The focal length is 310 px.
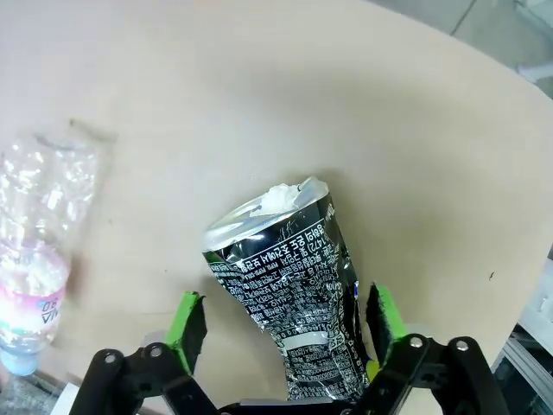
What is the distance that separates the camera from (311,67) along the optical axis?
139mm

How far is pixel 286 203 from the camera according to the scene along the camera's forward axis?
4.37 inches

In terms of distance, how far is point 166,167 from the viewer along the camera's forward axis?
0.503 feet

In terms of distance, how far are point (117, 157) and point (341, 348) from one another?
14.7 cm

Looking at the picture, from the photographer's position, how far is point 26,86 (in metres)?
0.146

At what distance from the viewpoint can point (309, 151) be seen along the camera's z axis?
5.84 inches

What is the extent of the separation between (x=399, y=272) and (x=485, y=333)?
87 mm

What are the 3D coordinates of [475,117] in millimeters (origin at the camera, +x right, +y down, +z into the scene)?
(106, -51, 139)

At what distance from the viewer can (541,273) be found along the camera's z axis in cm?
15.5

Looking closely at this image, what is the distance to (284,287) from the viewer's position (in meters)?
0.114

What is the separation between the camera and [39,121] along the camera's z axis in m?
0.151

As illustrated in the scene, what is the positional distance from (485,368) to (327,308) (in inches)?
2.52

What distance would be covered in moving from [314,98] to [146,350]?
129 mm

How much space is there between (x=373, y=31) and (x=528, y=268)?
172 mm

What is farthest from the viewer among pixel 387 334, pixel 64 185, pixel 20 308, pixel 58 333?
pixel 58 333

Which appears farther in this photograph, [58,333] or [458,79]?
[58,333]

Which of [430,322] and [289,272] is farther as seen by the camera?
[430,322]

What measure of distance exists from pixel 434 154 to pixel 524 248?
0.299ft

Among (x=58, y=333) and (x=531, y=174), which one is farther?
(x=58, y=333)

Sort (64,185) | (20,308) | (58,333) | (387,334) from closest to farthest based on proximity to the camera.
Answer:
1. (387,334)
2. (20,308)
3. (64,185)
4. (58,333)

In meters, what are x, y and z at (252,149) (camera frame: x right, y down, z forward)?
(-0.012, -0.031, 0.150)

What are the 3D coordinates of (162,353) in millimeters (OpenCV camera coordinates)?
(-38, 47, 93)

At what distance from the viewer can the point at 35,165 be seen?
14.2 cm
